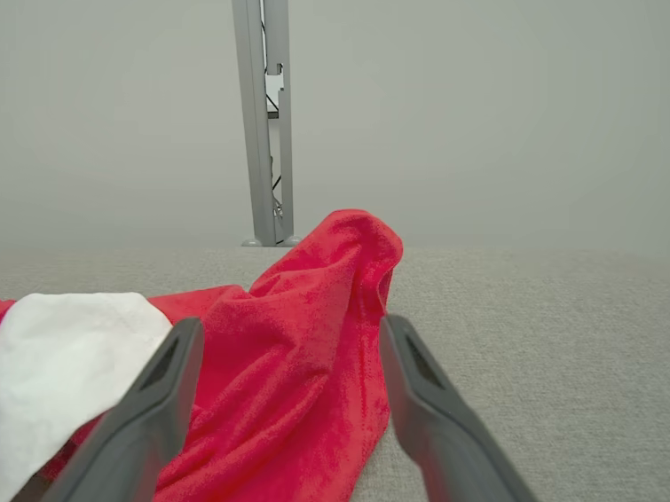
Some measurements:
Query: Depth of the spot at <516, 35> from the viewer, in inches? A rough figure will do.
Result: About 24 in from the camera.
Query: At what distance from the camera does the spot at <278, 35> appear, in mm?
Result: It's 612 mm away.
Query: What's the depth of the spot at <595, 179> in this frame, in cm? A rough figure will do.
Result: About 71 cm from the camera.
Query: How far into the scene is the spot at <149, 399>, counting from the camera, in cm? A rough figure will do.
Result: 7 cm.
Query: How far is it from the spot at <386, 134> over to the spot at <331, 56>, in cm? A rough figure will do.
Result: 13 cm or so.
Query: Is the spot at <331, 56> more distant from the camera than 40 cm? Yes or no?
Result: Yes.
